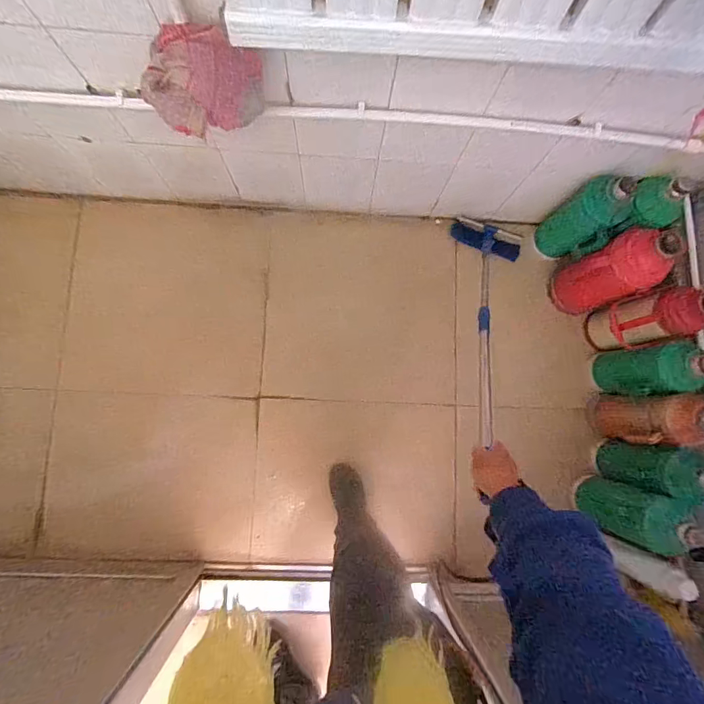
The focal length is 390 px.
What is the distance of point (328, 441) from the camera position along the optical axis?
1.325m

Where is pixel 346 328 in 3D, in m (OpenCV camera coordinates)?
(-0.020, -0.082, 1.349)

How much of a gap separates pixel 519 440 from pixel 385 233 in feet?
2.777

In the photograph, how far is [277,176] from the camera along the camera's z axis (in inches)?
45.72

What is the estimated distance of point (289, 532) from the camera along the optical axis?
1.216m

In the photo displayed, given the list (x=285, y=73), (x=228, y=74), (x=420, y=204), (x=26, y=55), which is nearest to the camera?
(x=228, y=74)

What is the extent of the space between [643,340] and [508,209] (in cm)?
53.5

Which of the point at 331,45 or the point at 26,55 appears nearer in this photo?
the point at 331,45

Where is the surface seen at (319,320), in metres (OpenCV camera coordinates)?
(-0.113, -0.110, 1.332)

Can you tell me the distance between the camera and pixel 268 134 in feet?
3.477

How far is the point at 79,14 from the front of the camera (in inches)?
28.19

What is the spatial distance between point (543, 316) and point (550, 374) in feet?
0.623

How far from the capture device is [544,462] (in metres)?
1.252

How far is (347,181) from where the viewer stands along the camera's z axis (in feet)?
3.874

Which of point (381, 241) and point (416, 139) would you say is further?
point (381, 241)

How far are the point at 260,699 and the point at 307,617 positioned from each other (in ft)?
3.497

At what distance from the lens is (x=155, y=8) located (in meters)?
0.609

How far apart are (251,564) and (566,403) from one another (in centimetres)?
107.3

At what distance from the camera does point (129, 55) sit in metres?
0.802

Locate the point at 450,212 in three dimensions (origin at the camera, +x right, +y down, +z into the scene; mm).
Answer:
(313, -444, 1223)

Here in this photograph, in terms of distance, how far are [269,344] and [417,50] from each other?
2.851 feet

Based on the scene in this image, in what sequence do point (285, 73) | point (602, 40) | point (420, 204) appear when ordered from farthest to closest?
1. point (420, 204)
2. point (285, 73)
3. point (602, 40)

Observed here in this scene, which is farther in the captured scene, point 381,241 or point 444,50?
point 381,241
